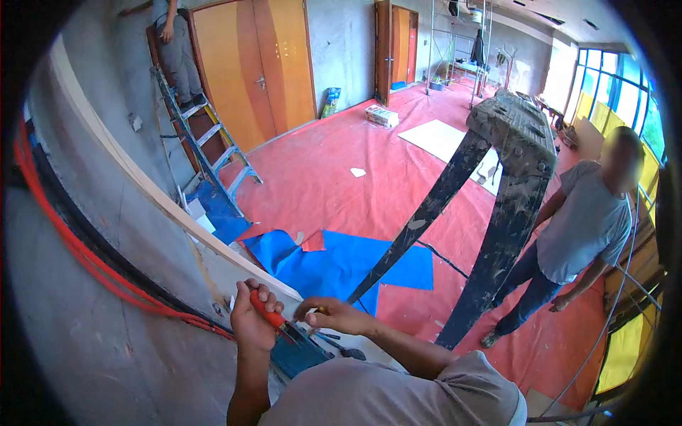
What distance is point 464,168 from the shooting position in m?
0.29

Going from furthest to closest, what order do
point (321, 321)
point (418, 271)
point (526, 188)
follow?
point (418, 271)
point (321, 321)
point (526, 188)

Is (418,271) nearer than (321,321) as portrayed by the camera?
No

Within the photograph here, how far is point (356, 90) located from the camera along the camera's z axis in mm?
3623

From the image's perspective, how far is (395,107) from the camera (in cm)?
371.1

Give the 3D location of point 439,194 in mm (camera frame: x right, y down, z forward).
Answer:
(175, -37, 355)

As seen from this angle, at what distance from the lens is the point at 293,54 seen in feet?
7.82

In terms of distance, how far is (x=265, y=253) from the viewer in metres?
1.76

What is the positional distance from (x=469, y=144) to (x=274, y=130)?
3.32m

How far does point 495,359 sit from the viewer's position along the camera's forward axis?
1134mm

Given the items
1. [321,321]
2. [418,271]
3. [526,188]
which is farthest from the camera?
[418,271]

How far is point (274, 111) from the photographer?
285.3cm

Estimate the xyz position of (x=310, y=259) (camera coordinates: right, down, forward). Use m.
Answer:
(-0.245, 0.352, 1.752)

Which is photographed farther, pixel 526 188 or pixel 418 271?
pixel 418 271

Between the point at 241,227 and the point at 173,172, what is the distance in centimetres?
107.4

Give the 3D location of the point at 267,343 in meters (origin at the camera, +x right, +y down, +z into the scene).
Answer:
(-0.126, 0.223, 0.319)

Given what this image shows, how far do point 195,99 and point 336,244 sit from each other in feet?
6.34

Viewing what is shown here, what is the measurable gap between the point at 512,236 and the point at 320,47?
3.60m

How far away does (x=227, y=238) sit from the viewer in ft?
6.17

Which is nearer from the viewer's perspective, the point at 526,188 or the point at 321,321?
the point at 526,188

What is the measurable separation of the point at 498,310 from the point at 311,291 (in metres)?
1.54

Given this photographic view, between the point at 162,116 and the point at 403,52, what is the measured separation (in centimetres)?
543.8

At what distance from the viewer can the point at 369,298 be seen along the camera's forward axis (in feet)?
4.99
